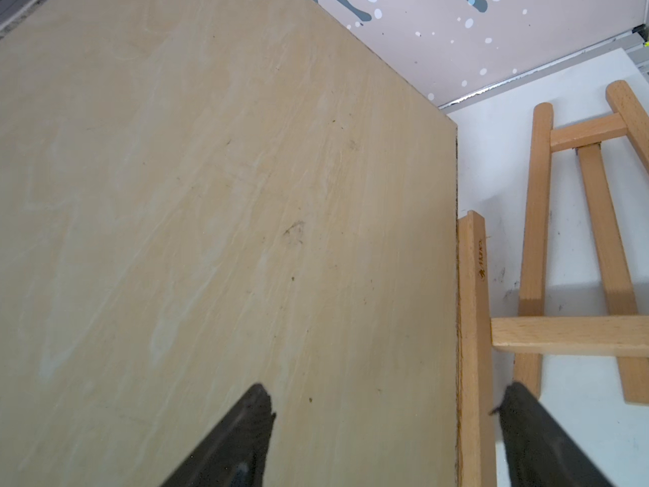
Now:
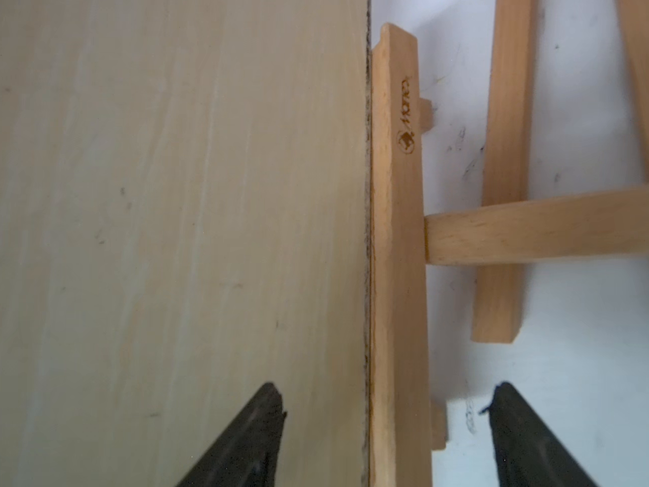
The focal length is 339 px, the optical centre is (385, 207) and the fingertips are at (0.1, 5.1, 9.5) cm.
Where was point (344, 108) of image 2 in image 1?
[444, 249]
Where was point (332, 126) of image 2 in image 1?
[441, 259]
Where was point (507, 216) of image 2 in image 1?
[537, 323]
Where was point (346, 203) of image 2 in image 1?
[447, 303]
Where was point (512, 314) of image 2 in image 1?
[536, 384]
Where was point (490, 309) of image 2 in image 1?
[523, 379]
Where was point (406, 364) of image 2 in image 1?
[482, 398]
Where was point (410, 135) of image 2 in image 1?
[483, 271]
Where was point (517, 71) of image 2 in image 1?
[538, 243]
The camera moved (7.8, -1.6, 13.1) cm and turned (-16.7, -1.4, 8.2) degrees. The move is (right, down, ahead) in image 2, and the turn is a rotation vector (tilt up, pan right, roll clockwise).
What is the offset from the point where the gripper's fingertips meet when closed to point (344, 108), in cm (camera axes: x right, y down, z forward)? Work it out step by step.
Match in image 1: (444, 249)
Lens distortion: small
Without the rotation = (444, 249) rotated by (16.7, 1.4, -8.2) degrees = (452, 140)
Disparity in x = 452 - 344 = 108 px
Pixels from centre = 452 - 385 = 67 px
Depth = (focal length × move right - pixels from centre × move ahead) / disparity = (339 × 7.8 - 67 × 13.1) / 108 = (2644.2 - 877.7) / 108 = 1766.5 / 108 = 16.4 cm
Right of the camera ≈ -2.0 cm
Down from the camera ≈ -4.4 cm
From the fingertips = (right, down, depth) - fingertips = (-2.0, -4.4, 16.4) - (0.1, 5.1, 9.5) = (-2.1, -9.5, 6.9) cm
Between the fingers? no
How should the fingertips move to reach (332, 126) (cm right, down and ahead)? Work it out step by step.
Match in image 1: (441, 259)
Lens distortion: small
Without the rotation = (441, 259) rotated by (16.7, 1.4, -8.2) degrees = (449, 151)
Disparity in x = 449 - 332 = 117 px
Pixels from centre = 449 - 385 = 64 px
Depth = (focal length × move right - pixels from centre × move ahead) / disparity = (339 × 7.8 - 64 × 13.1) / 117 = (2644.2 - 838.4) / 117 = 1805.8 / 117 = 15.4 cm
Right of the camera ≈ -2.4 cm
Down from the camera ≈ -3.4 cm
From the fingertips = (right, down, depth) - fingertips = (-2.4, -3.4, 15.4) - (0.1, 5.1, 9.5) = (-2.5, -8.5, 5.9) cm
Between the fingers? no
